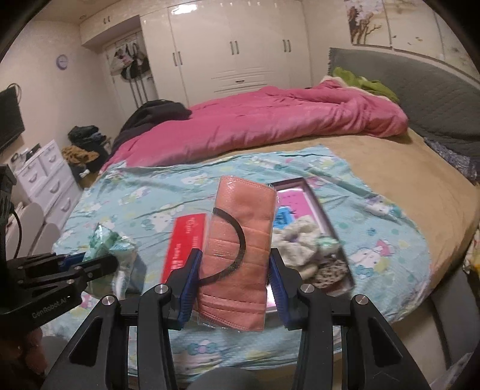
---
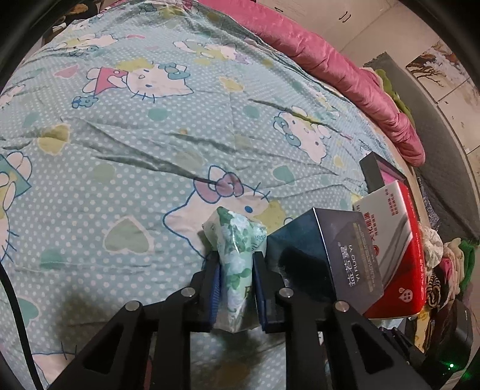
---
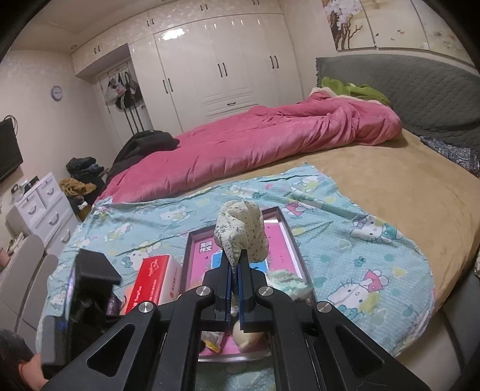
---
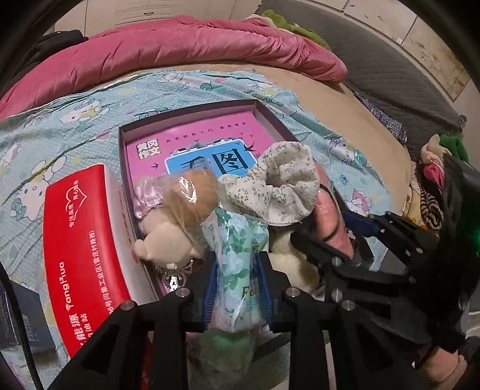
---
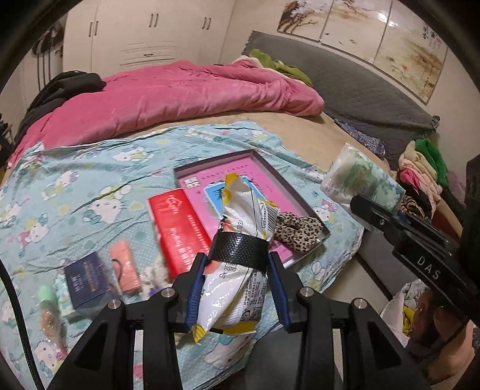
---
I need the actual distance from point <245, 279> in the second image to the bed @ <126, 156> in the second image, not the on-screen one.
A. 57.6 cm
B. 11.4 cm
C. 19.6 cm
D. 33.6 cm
B.
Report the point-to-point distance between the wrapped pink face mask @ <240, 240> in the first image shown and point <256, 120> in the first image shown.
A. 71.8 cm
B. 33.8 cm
A.
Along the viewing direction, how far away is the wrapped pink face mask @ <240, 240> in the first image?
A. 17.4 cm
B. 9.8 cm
B.
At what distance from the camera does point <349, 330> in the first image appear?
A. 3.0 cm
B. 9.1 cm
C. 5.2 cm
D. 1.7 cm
C.
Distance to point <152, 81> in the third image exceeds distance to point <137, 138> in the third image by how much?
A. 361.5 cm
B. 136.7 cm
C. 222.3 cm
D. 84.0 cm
D.
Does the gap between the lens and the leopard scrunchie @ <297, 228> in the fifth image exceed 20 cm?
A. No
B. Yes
B.
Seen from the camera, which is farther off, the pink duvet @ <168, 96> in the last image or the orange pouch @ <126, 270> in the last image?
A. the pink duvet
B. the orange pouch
A.
